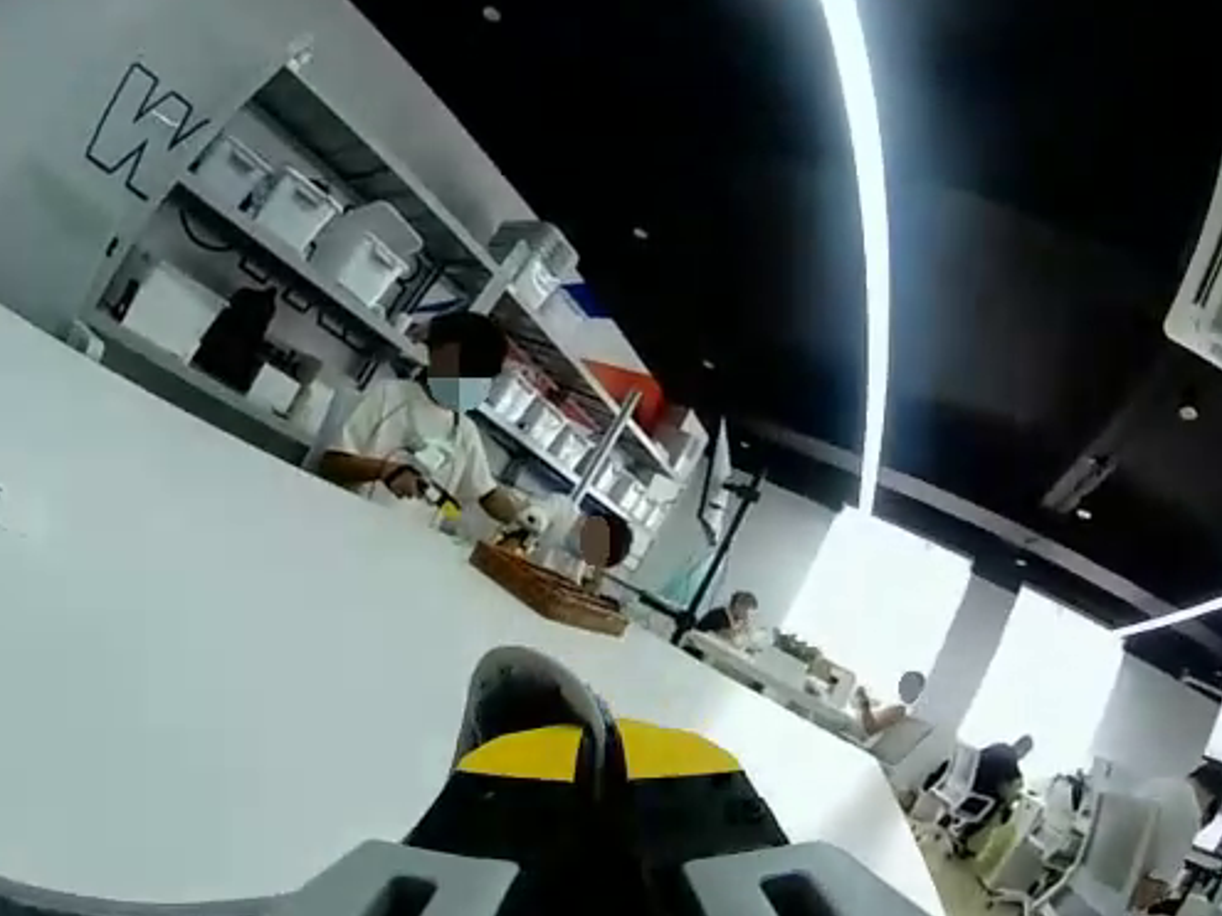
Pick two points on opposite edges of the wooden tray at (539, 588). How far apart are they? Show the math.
Physical span ≈ 37.5 cm
Edges: (472, 556), (623, 631)
Apparent span = √((623 - 472)² + (631 - 556)²) = 169 px
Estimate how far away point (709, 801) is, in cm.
7.3
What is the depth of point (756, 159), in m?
2.050
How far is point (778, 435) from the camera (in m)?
4.976
